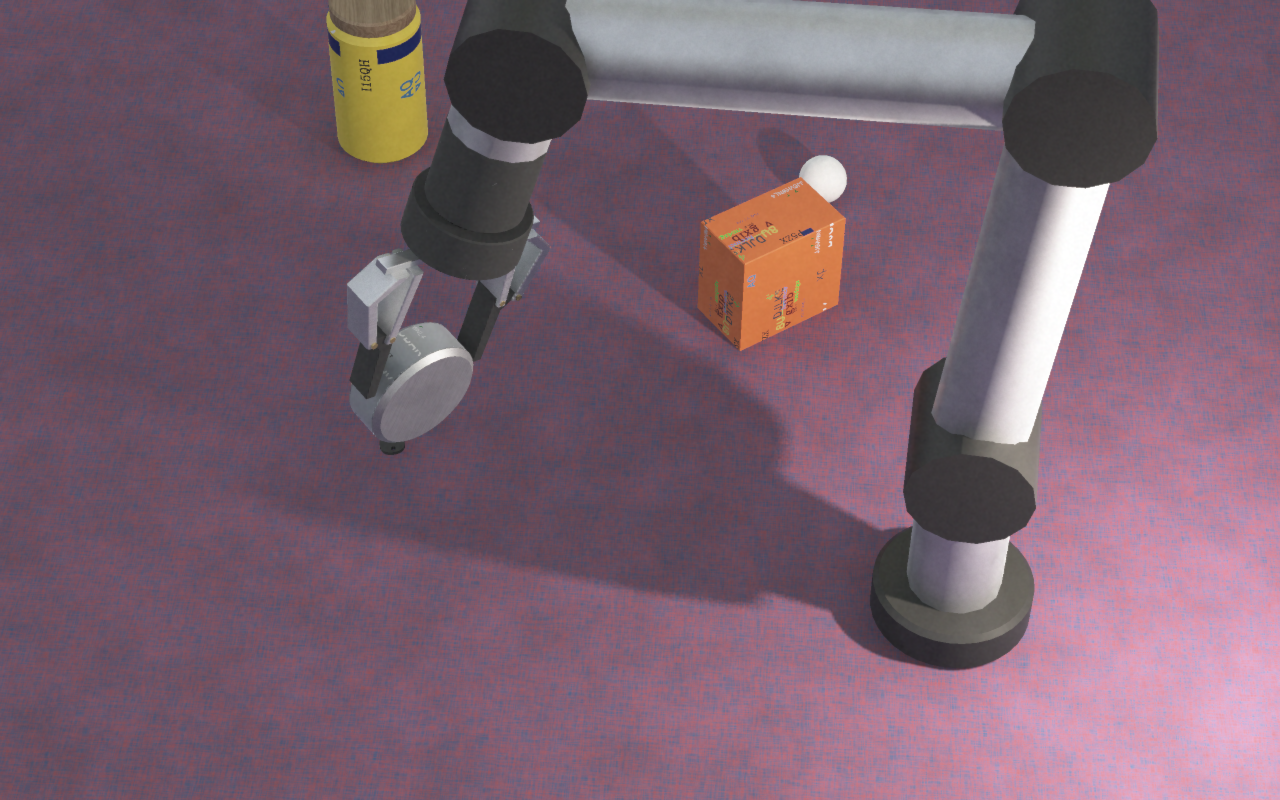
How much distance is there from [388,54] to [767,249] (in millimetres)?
364

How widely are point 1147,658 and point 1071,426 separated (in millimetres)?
226

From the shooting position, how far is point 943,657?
1.77 metres

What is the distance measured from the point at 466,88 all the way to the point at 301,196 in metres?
0.63

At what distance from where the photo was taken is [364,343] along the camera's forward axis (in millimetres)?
1648

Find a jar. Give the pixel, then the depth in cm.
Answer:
(378, 78), 208.2 cm

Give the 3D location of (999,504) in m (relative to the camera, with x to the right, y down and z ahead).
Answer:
(0.236, 0.068, 1.670)

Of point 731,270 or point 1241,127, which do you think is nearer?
point 731,270

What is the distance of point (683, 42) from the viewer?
4.901 feet

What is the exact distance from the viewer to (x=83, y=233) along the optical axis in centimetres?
209.1

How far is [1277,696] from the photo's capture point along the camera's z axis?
1773 mm

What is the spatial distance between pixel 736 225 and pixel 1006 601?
0.38 metres

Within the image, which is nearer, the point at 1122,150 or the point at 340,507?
the point at 1122,150

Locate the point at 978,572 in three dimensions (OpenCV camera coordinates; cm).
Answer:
(23.2, 11.8, 174.8)

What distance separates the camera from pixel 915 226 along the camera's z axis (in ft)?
6.91

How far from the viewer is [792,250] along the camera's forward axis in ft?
6.43

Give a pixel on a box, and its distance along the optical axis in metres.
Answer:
(770, 263), 1.954 metres

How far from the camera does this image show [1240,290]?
6.749 ft

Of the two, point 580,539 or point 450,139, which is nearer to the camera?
point 450,139
